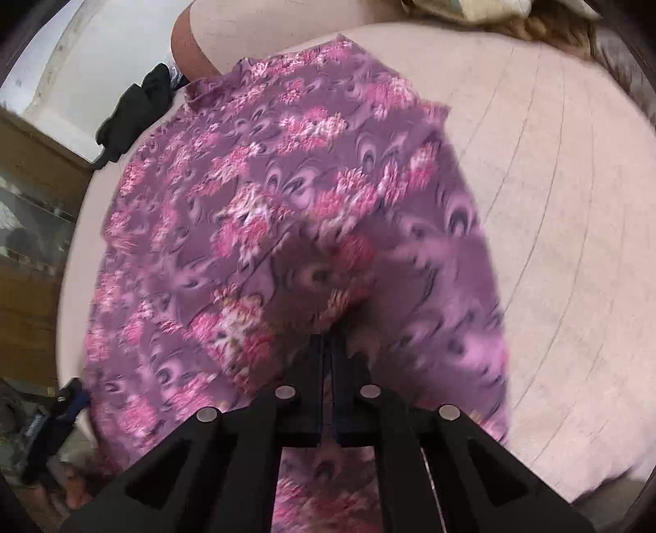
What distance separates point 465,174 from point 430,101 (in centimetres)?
9.5

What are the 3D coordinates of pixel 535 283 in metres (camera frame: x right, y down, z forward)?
(0.128, 0.006, 0.114)

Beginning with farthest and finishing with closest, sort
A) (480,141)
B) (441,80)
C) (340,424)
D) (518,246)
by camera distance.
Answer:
1. (441,80)
2. (480,141)
3. (518,246)
4. (340,424)

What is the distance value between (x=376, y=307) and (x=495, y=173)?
0.133 m

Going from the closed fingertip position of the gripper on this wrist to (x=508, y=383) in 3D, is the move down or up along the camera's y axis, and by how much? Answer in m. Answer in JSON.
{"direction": "down", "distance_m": 0.025}

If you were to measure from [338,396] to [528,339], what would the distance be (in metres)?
0.117

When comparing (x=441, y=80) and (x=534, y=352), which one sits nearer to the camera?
(x=534, y=352)

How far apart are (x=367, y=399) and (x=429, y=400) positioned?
0.169ft

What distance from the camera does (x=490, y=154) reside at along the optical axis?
0.146 meters

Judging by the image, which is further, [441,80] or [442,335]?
[441,80]

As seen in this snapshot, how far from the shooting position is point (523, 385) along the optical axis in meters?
0.100

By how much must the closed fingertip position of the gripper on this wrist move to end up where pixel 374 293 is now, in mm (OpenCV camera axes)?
(25, -27, 2)

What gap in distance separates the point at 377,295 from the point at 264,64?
0.342m

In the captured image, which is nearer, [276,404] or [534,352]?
[276,404]

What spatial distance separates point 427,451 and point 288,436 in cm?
4.6

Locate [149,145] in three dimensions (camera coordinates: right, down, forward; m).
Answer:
(-0.305, -0.223, 0.311)

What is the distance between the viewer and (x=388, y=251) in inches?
5.36

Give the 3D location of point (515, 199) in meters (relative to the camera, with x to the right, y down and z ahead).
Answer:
(0.132, -0.052, 0.132)

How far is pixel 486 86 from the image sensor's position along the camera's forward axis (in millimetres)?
163

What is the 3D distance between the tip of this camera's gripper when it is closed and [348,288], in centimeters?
3.2

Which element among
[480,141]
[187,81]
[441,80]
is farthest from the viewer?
[187,81]

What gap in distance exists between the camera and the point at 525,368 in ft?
0.338

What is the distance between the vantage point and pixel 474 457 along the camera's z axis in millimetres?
50

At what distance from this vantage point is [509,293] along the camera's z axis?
0.120m

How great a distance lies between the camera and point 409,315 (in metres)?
0.122

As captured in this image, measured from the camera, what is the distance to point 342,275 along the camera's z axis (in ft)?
0.452

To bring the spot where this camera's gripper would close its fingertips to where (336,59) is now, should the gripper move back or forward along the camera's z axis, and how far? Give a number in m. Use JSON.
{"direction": "forward", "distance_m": 0.086}
